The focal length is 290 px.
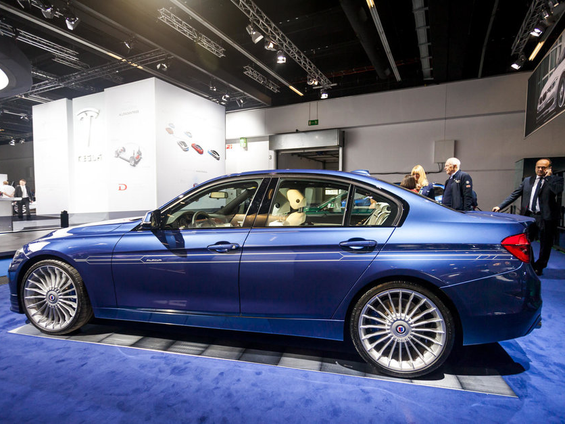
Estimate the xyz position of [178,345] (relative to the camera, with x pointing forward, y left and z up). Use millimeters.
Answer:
(2133, 756, -981)

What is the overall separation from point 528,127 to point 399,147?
3152 mm

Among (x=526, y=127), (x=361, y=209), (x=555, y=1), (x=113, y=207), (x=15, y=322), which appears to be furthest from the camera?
(x=113, y=207)

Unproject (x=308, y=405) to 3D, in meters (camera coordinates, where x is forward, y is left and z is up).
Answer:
(1.50, -0.14, -1.01)

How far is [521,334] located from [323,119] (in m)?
9.08

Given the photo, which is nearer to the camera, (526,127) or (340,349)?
(340,349)

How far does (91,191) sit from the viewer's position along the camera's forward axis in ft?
32.4

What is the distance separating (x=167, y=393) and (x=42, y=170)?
1264 centimetres

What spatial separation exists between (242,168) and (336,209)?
9.79 meters

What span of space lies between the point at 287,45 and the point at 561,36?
16.6 ft

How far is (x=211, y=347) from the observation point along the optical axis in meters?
2.11

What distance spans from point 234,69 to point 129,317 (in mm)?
7866

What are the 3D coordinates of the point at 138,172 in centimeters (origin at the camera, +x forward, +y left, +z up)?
(807, 396, 110)

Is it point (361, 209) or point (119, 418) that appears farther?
point (361, 209)

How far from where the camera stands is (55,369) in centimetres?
186

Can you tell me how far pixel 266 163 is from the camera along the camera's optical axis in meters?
10.9

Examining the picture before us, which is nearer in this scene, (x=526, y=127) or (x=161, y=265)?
(x=161, y=265)

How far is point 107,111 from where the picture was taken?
27.8 feet

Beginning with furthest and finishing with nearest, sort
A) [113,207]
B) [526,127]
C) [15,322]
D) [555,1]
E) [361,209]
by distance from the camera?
[113,207] > [526,127] > [555,1] > [15,322] > [361,209]

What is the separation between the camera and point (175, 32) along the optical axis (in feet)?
22.3

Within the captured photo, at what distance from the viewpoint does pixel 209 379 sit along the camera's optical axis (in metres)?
1.74

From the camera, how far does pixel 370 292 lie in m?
1.70

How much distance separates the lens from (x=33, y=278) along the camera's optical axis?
2317 mm
